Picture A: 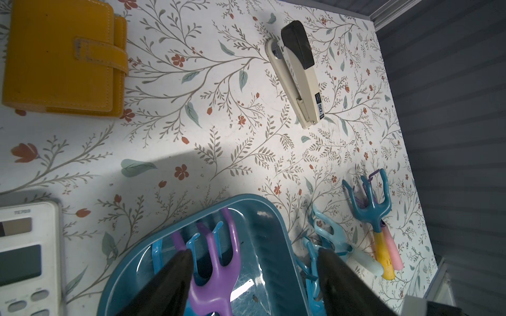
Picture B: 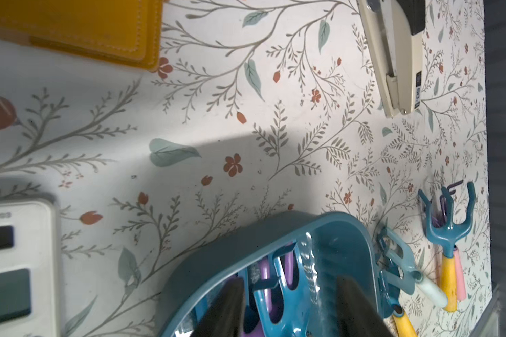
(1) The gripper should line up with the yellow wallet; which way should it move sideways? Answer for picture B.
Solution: Left.
